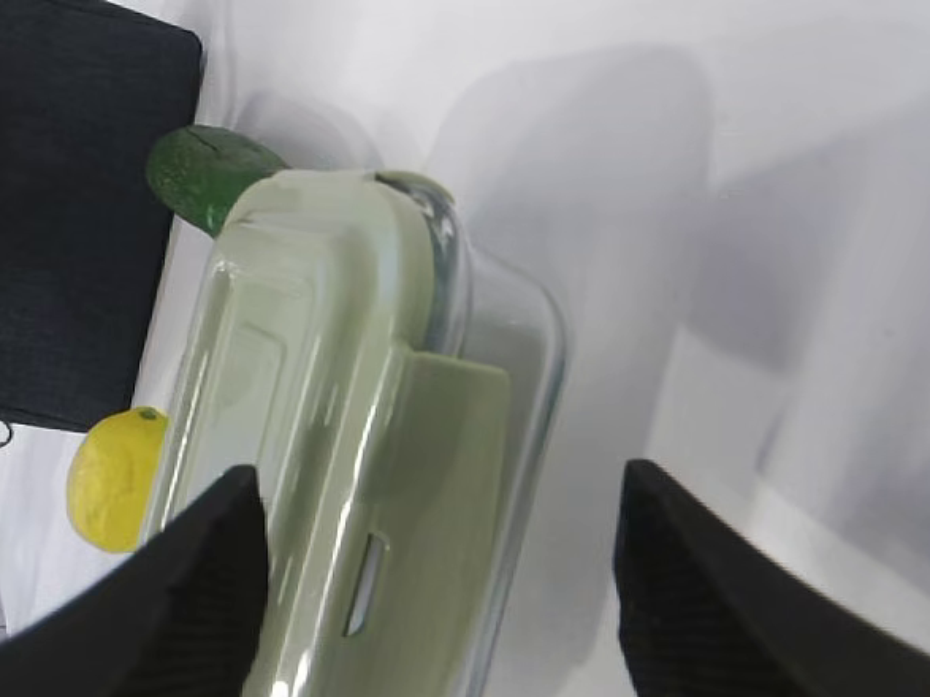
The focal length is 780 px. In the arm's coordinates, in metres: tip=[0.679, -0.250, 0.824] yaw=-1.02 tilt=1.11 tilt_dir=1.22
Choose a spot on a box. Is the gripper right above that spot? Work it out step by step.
Box: pixel (363, 477)
Spot straight below the gripper: (661, 542)
Offset right in the picture ≈ -0.020 m
Offset up in the picture ≈ 0.010 m
Picture right, in the arm's axes = (cos(yaw), sin(yaw)) = (cos(-1.02), sin(-1.02)) = (0.523, -0.852)
Picture up, in the arm's axes = (-sin(yaw), cos(yaw)) = (0.852, 0.523)
Move = offset right * picture right + offset up * picture up = -0.020 * (0.523, -0.852) + 0.010 * (0.852, 0.523) = (-0.002, 0.022) m
New position = tip + move = (0.679, -0.250) + (-0.002, 0.022) = (0.677, -0.228) m
Length of the move = sqrt((-0.002)^2 + 0.022^2) = 0.022 m
Lined up (within 0.02 m)? 0.022 >= 0.02, so no
